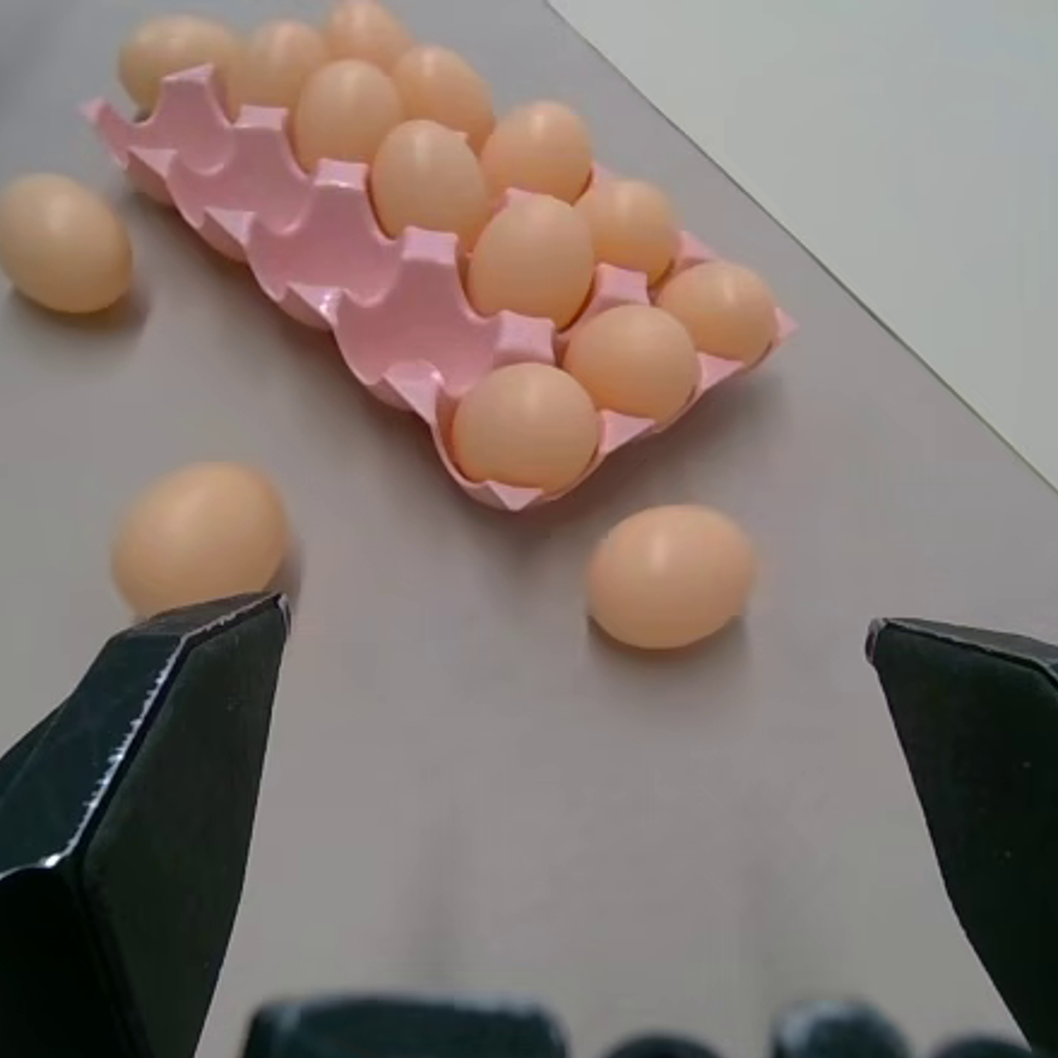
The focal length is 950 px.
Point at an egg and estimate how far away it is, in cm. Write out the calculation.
Location: (672, 575)
Edge pixels: (587, 577), (753, 577)
Span in the image = 753 - 587 = 166 px
True span ≈ 4.3 cm
Depth = focal length × true span / span in the image = 950 × 4.3 / 166 = 24.6 cm
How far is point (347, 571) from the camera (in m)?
0.263
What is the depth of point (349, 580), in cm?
26.1
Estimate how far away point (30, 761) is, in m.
0.062
